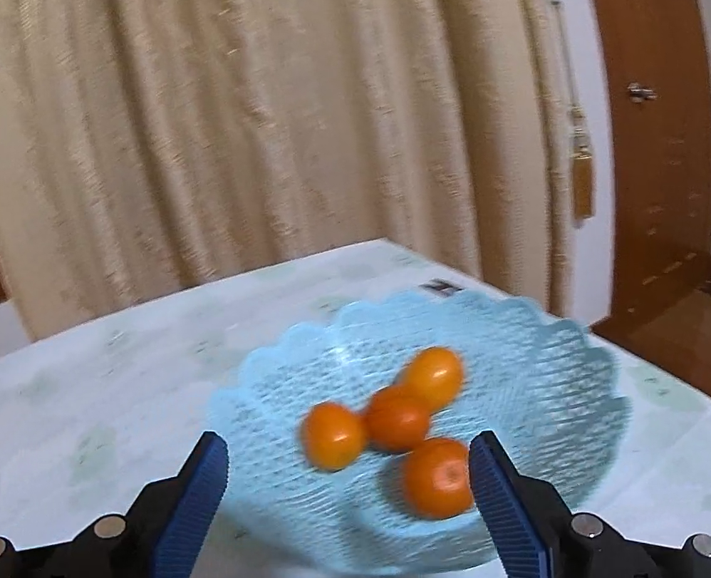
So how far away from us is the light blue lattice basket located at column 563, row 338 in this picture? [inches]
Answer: Approximately 9.3 inches.
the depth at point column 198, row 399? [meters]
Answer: Depth: 0.330 meters.
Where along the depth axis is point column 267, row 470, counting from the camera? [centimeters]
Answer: Close to 21.1 centimeters.
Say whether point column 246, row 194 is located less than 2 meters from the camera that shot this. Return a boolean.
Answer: True
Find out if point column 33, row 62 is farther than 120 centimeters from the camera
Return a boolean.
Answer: False
